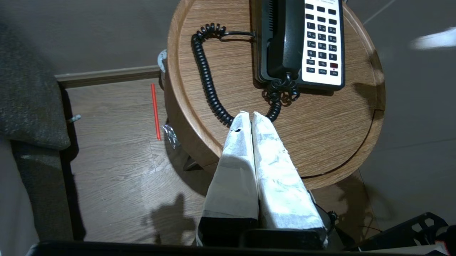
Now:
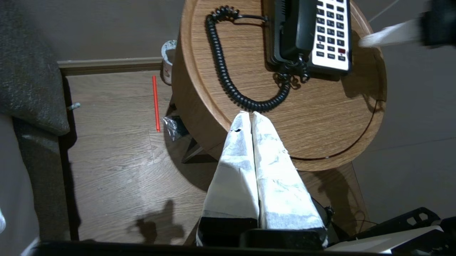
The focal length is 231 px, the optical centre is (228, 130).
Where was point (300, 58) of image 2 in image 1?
[288, 76]
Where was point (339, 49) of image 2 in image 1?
[331, 63]
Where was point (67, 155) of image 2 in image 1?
[70, 167]
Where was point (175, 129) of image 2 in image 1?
[175, 137]
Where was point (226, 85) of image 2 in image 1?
[214, 107]
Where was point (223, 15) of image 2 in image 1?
[210, 33]
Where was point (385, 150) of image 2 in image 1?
[390, 151]
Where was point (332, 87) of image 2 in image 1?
[327, 100]
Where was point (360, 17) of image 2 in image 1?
[356, 23]
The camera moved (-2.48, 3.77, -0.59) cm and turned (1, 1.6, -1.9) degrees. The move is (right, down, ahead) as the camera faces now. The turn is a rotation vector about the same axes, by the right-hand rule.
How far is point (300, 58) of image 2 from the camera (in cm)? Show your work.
Match in image 1: (288, 76)
Lens distortion: small
Corrected for the turn = (288, 76) rotated by (-1, -1.6, 1.9) degrees = (283, 82)
Disparity in y = 82 - 58 = 24 px
Pixels from centre = 82 - 130 = -48 px
Depth = (focal length · move down - pixels from centre · move ahead) / disparity = (231 · 3.77 - (-48) · (-0.59)) / 24 = (870.87 - 28.32) / 24 = 842.55 / 24 = 35.1 cm
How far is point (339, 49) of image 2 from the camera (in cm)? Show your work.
Match in image 1: (331, 63)
Lens distortion: small
Corrected for the turn = (331, 63) rotated by (-1, -1.6, 1.9) degrees = (325, 71)
Disparity in y = 71 - 49 = 22 px
Pixels from centre = 71 - 130 = -59 px
Depth = (focal length · move down - pixels from centre · move ahead) / disparity = (231 · 3.77 - (-59) · (-0.59)) / 22 = (870.87 - 34.81) / 22 = 836.06 / 22 = 38.0 cm
